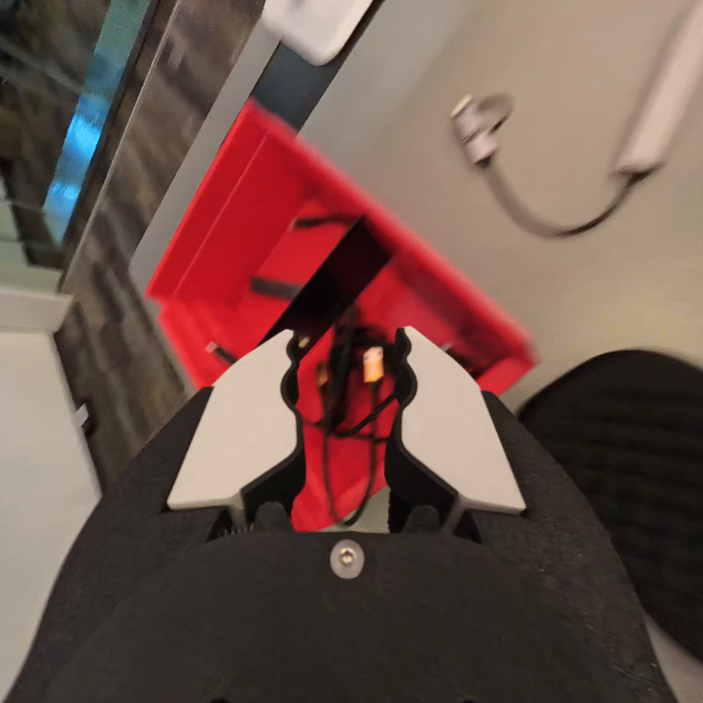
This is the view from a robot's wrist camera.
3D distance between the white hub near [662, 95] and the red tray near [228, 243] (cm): 36.4
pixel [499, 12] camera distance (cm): 24.6
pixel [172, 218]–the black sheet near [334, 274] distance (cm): 38.4
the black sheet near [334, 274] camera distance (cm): 24.0
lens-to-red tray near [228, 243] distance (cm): 31.8
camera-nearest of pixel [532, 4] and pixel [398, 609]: pixel [398, 609]
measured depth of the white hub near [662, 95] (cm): 19.5
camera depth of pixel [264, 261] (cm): 36.1
